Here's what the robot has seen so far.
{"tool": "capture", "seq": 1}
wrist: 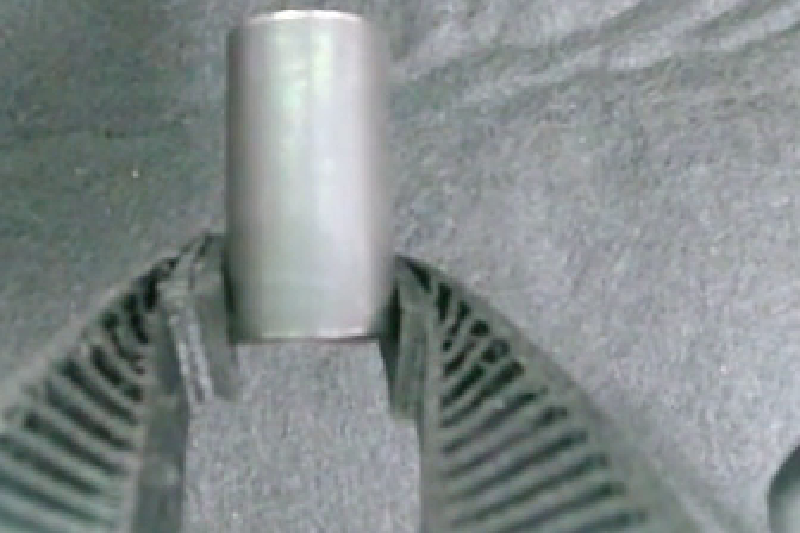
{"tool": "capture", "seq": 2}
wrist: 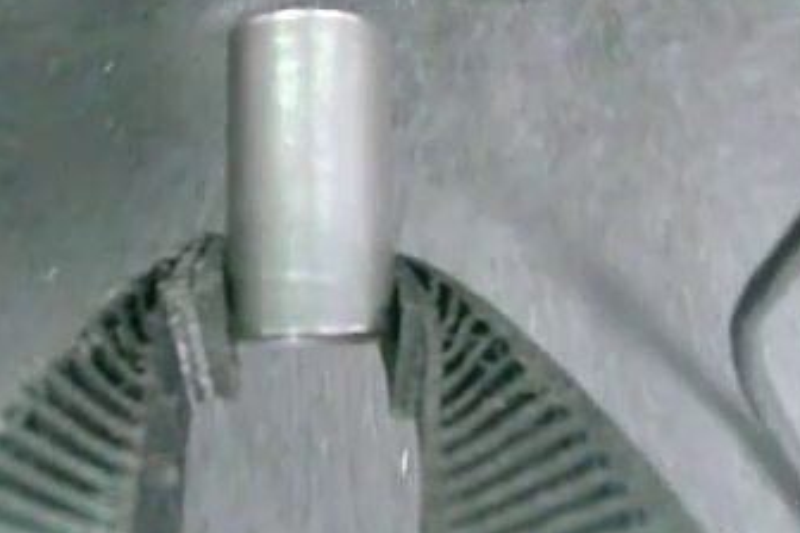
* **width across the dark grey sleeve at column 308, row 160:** 1.9cm
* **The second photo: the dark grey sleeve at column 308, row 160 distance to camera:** 12.5cm
